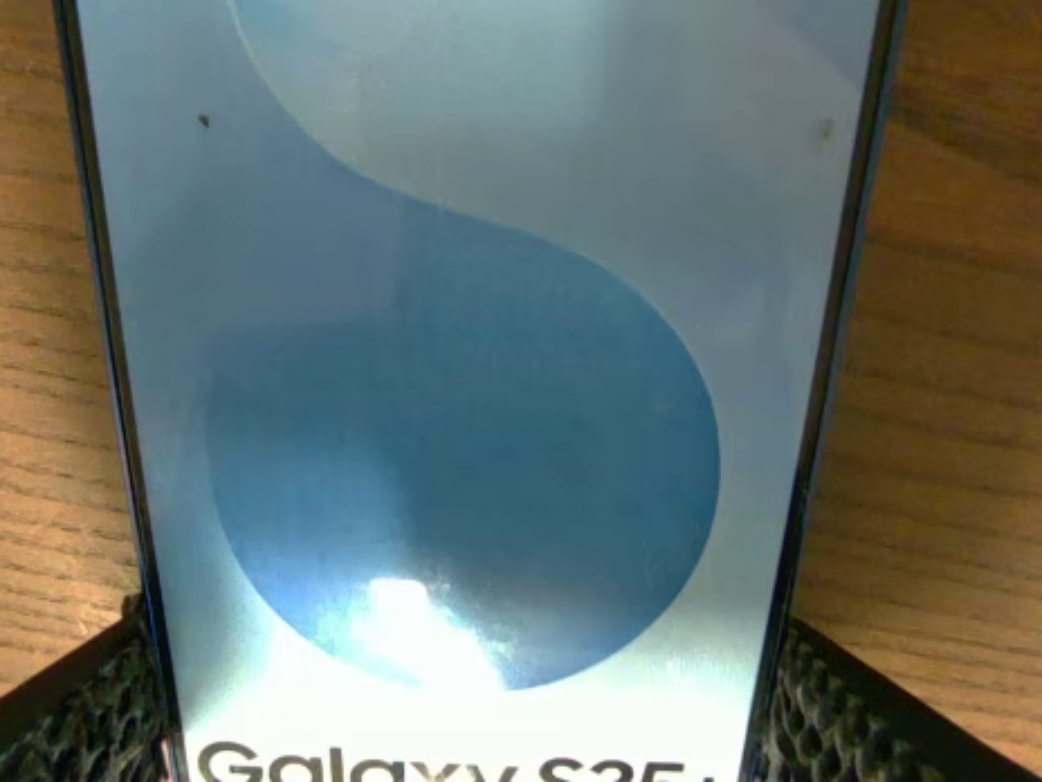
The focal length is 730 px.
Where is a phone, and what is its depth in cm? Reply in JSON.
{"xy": [477, 216], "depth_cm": 6.8}
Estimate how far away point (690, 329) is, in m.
0.072
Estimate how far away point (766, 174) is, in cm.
6.7
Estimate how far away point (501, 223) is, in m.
0.069
